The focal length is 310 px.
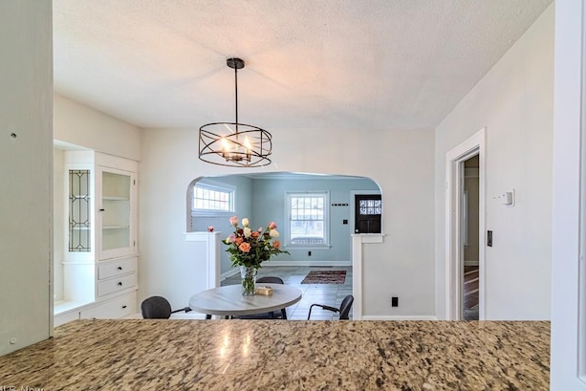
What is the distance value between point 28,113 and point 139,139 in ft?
12.2

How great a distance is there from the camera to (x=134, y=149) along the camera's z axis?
13.2ft

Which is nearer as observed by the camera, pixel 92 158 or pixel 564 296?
pixel 564 296

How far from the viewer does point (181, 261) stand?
4122 millimetres

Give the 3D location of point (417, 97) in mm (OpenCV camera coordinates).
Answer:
(1147, -898, 2891)

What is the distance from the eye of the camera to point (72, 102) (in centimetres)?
310

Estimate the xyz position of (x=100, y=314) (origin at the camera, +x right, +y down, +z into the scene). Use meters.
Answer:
(-2.13, 1.33, 3.49)

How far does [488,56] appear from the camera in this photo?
210cm

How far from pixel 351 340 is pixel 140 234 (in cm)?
397

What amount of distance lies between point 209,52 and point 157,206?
2647 millimetres

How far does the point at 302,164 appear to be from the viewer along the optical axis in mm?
4050

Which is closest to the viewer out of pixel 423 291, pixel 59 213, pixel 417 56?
pixel 417 56

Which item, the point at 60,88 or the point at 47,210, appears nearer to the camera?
the point at 47,210

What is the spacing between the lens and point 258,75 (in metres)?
2.43

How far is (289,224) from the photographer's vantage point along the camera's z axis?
876 cm

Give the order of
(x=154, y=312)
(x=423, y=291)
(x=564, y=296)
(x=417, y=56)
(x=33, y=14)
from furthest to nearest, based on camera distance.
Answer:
(x=423, y=291) → (x=154, y=312) → (x=417, y=56) → (x=33, y=14) → (x=564, y=296)

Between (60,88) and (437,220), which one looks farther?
(437,220)

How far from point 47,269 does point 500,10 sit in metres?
2.18

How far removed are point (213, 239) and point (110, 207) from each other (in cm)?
129

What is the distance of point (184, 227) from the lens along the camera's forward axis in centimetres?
413

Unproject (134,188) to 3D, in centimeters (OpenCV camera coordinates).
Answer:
(-205, -9, 409)

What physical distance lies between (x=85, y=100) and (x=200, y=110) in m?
1.07

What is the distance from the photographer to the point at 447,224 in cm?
338
